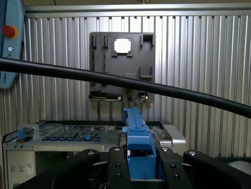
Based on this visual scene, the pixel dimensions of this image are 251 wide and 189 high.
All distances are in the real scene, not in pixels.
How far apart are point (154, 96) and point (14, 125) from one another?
479mm

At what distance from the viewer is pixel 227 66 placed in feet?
1.591

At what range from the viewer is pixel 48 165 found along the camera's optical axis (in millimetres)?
406

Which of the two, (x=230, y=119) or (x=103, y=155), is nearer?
(x=103, y=155)

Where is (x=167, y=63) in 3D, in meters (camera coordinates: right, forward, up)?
(0.135, 0.488, 0.103)

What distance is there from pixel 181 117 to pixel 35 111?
0.483 m

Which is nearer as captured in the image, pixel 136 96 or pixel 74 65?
pixel 136 96

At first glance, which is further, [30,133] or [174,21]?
[174,21]

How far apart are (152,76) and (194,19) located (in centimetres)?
22.9

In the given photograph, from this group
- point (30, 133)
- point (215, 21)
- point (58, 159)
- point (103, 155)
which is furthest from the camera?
point (215, 21)

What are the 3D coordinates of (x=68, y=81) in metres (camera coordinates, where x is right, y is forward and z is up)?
(-0.186, 0.503, 0.048)

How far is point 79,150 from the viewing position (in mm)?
343

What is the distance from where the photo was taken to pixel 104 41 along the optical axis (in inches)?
17.99

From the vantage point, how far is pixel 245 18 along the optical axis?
0.475 m

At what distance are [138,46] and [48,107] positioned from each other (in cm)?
35.2

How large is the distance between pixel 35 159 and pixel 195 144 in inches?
18.31

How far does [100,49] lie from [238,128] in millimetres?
510

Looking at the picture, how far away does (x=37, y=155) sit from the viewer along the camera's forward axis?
361 mm

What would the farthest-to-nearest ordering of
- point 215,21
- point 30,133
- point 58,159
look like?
point 215,21 → point 58,159 → point 30,133

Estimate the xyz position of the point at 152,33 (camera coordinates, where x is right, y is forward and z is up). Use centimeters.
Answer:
(8.3, 47.2, 19.4)

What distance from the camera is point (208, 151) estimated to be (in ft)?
1.667

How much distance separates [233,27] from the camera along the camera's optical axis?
0.477m

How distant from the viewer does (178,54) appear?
0.485m
